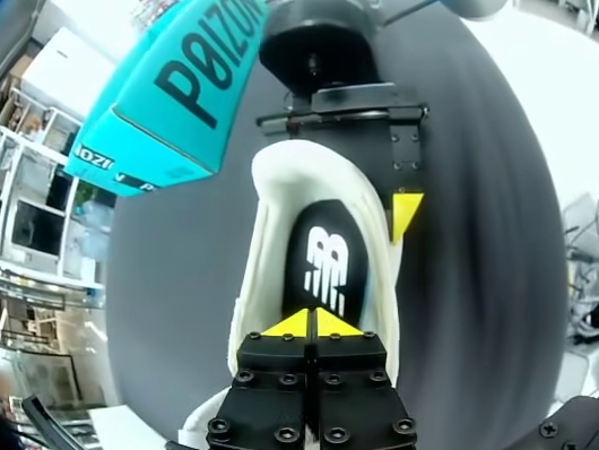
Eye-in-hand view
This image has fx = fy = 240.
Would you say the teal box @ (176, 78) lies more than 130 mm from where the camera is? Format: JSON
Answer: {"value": true}
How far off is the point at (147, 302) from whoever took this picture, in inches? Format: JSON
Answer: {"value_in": 11.6}
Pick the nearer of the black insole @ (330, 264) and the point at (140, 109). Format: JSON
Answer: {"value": "black insole @ (330, 264)"}
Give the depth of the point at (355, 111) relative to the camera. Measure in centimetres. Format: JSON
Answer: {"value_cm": 14.9}
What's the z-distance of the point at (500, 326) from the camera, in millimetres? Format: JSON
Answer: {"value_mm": 126}
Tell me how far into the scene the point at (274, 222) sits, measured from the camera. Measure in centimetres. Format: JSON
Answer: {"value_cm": 13.0}
